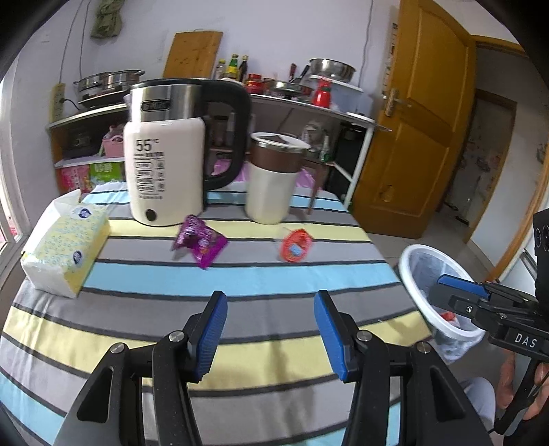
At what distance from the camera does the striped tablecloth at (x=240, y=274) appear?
The striped tablecloth at (x=240, y=274) sits about 25.2 centimetres away.
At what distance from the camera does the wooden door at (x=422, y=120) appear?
The wooden door at (x=422, y=120) sits about 89.2 centimetres away.
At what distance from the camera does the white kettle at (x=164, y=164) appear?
The white kettle at (x=164, y=164) sits about 24.6 centimetres away.
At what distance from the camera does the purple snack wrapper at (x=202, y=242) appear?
The purple snack wrapper at (x=202, y=242) sits about 24.5 centimetres away.
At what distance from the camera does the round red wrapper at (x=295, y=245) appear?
The round red wrapper at (x=295, y=245) sits about 27.4 centimetres away.
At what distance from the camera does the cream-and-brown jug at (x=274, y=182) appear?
The cream-and-brown jug at (x=274, y=182) sits about 29.8 centimetres away.
